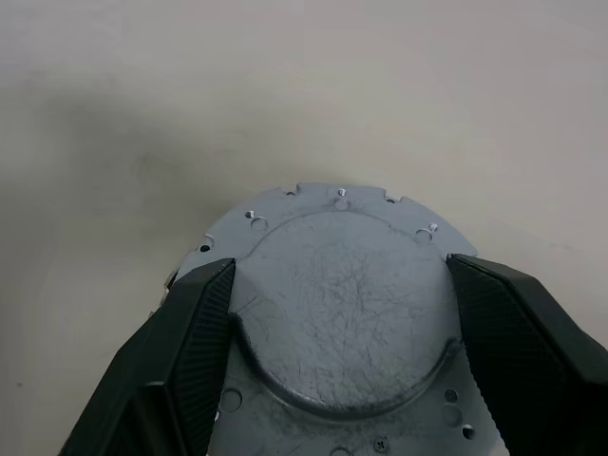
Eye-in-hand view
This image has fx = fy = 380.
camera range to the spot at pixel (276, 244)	10.1 cm
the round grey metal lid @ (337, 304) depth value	9.1 cm
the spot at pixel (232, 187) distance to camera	15.1 cm
